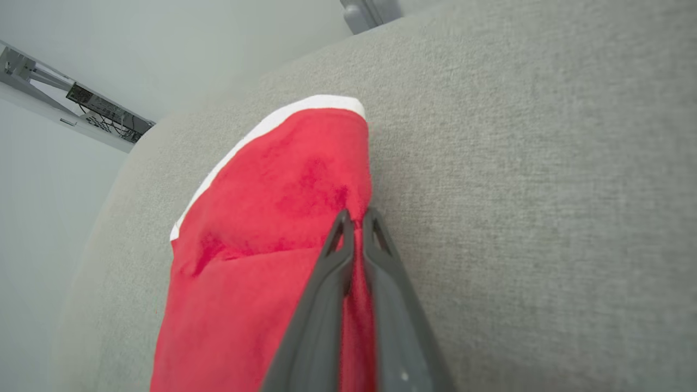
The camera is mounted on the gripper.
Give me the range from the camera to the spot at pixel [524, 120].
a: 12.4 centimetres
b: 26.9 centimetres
a

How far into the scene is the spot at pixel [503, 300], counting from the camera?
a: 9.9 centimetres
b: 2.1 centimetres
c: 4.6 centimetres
a

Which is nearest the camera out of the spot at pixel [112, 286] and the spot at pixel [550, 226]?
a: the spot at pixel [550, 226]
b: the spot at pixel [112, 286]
a

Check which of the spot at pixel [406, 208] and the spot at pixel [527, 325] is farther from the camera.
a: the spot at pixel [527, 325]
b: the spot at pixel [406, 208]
b

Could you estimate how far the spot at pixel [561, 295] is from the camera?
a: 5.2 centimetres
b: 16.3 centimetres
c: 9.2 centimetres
c

